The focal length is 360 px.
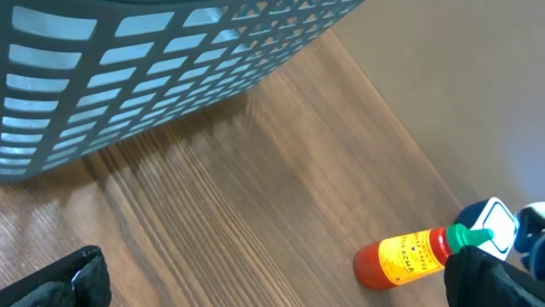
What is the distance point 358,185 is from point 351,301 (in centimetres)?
18.9

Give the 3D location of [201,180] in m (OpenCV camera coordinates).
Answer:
(-0.081, 0.030, 0.418)

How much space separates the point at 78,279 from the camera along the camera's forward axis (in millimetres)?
85

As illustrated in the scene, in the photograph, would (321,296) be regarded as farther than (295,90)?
No

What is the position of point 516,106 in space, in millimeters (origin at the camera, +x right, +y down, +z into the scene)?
(459, -88, 657)

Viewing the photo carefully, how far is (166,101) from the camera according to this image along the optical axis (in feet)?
1.000

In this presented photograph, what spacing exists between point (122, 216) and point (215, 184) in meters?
0.112

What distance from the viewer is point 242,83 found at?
419 millimetres

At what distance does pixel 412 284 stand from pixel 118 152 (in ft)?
1.538

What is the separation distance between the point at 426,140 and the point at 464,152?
0.080m

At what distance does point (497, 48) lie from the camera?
635 mm

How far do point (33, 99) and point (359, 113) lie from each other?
0.602 metres

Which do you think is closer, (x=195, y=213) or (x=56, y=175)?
(x=56, y=175)

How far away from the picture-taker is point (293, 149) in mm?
538

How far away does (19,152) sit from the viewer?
0.777 feet

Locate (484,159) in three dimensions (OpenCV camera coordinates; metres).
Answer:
(0.437, 0.012, 0.729)

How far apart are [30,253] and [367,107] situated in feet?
1.992

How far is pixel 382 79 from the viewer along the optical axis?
30.72 inches

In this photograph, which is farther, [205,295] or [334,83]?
[334,83]

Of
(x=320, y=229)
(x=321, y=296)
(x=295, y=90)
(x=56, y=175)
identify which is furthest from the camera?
(x=295, y=90)

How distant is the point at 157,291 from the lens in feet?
1.111

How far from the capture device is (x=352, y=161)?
617 millimetres

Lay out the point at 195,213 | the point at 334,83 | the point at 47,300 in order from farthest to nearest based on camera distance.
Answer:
the point at 334,83
the point at 195,213
the point at 47,300
